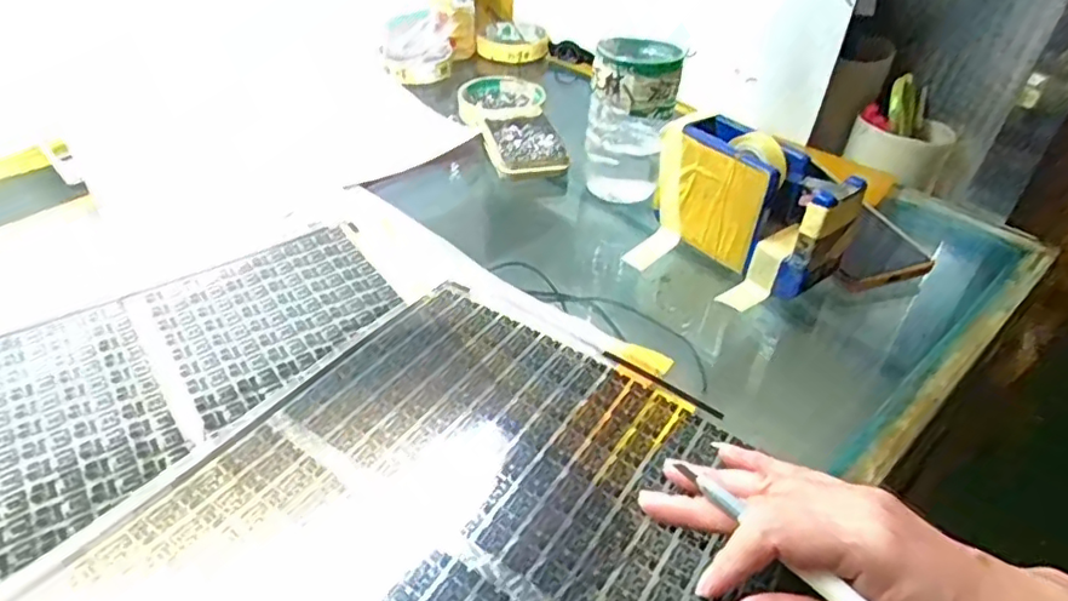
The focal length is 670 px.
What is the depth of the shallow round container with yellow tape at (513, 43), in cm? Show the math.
Endpoints: (475, 43), (549, 43)
True size ≈ 8.8 cm
Size in the image = 549 − 475 = 74 px
Depth = focal length × true size / size in the image = 670 × 8.8 / 74 = 79.7 cm
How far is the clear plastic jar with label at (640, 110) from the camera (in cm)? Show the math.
Endpoints: (644, 38), (613, 203)
True size ≈ 13.1 cm
Size in the image = √((644 − 613)² + (203 − 38)²) = 168 px
Depth = focal length × true size / size in the image = 670 × 13.1 / 168 = 52.2 cm
